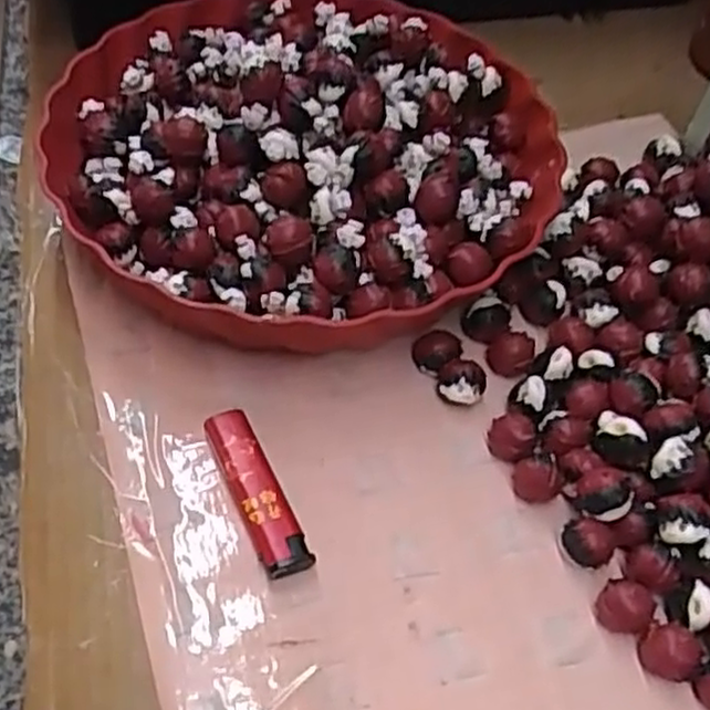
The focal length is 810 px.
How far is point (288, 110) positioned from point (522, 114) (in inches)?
5.27

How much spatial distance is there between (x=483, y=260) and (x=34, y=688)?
25.7 cm

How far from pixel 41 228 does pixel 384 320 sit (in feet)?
0.654

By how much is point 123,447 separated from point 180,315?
0.201 ft

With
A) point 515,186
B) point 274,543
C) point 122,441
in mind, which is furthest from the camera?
point 515,186

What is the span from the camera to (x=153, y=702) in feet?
0.880

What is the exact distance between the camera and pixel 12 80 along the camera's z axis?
0.504 meters

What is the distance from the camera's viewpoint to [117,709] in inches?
10.52

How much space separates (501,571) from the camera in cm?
32.2

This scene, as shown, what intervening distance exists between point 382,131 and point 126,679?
0.259 metres

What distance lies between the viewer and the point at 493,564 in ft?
1.062

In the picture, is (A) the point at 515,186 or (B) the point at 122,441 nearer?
(B) the point at 122,441

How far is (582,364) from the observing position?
38.0cm

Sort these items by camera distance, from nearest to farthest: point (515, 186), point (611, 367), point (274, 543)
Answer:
point (274, 543) < point (611, 367) < point (515, 186)

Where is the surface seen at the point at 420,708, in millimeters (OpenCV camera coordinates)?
(23, 125, 280)

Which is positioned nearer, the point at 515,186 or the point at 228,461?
the point at 228,461

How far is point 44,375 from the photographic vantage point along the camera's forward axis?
362mm

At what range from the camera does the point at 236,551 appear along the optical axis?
309mm

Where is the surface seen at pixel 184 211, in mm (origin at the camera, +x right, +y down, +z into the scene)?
(-77, -63, 365)

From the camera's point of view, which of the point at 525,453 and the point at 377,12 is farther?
the point at 377,12

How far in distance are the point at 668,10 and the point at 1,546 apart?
57.3 cm

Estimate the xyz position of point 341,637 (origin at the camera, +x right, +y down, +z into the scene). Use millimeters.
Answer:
(-5, 105, 292)

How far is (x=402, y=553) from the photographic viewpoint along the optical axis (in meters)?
0.319
